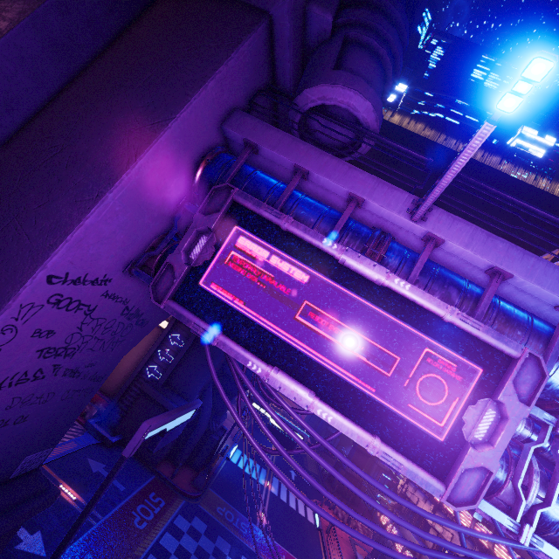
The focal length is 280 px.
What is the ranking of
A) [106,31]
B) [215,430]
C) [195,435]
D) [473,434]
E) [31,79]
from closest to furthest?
[473,434], [31,79], [106,31], [195,435], [215,430]

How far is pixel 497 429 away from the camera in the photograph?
16.2 feet

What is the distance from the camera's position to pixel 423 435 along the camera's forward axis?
514cm

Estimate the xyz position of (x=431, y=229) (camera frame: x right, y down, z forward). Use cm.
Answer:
(338, -112, 621)

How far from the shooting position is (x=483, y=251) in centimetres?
602

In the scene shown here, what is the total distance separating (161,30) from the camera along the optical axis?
6680mm

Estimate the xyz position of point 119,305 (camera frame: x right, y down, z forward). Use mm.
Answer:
(-4319, 694, 7531)

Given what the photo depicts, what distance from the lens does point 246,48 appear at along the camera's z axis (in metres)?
6.63

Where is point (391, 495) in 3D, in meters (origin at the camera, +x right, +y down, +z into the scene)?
(2.40, 4.63, 5.98)

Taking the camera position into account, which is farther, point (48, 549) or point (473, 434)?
point (48, 549)

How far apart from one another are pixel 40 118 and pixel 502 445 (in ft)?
36.4

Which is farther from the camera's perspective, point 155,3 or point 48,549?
point 48,549

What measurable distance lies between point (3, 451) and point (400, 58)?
46.9ft

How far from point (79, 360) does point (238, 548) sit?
18058mm

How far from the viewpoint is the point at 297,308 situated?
5.75m

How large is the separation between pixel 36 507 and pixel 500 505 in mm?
11754

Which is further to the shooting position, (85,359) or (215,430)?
(215,430)

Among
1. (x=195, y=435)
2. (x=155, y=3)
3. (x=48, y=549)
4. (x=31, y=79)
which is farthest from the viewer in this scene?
(x=195, y=435)

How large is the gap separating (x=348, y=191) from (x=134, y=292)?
20.6ft

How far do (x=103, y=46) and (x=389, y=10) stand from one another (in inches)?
293

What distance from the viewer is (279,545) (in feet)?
66.4

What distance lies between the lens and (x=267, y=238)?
19.8 feet

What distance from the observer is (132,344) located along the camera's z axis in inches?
362
